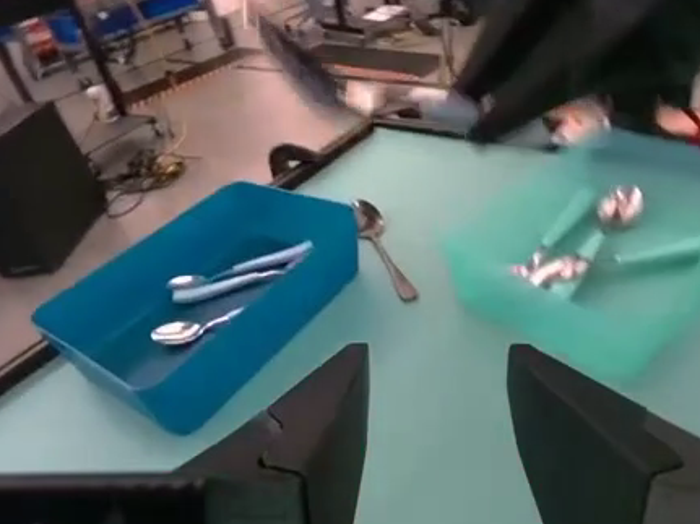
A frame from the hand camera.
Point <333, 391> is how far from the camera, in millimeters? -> Its depth is about 81 millimeters.
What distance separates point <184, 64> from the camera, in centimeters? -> 456.8 centimeters, roughly.
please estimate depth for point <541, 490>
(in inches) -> 3.3 inches or so.
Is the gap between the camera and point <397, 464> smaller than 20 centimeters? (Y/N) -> N
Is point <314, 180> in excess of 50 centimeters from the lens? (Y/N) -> Y
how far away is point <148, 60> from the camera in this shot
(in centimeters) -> That's 437.4 centimeters.
